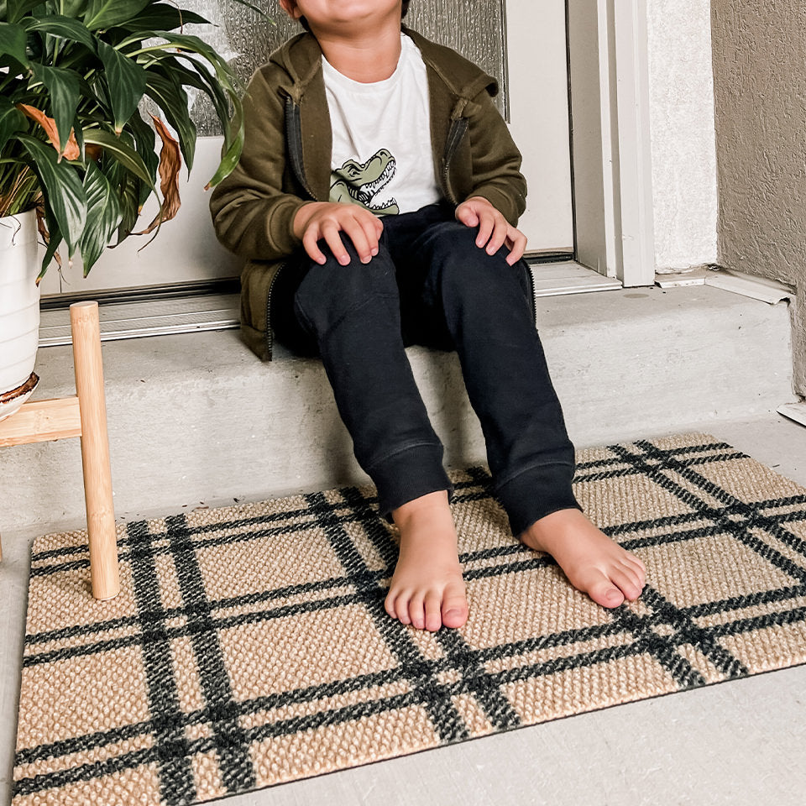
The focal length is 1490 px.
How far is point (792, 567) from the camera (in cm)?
166.5
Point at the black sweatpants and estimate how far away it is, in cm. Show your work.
Location: (440, 317)
Edge pixels: (324, 242), (561, 506)
Span in the image = √((561 − 324)² + (506 − 242)²) = 355 px
Actual span ≈ 41.7 cm
Distance = focal length × actual span / span in the image = 1490 × 41.7 / 355 = 175.0 cm
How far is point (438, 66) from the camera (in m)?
2.045
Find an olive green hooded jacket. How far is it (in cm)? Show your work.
Location: (306, 161)
Edge pixels: (212, 214), (497, 91)
Span in the image = √((497 − 212)² + (214 − 91)²) = 310 px
Actual span ≈ 41.1 cm
Distance = focal length × actual span / span in the image = 1490 × 41.1 / 310 = 197.5 cm
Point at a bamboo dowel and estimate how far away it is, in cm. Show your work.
Location: (95, 448)
Edge pixels: (85, 302), (105, 597)
Span in the image = √((105 − 85)² + (597 − 302)²) = 296 px
Actual span ≈ 32.7 cm
Distance = focal length × actual span / span in the image = 1490 × 32.7 / 296 = 164.6 cm
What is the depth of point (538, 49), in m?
2.435
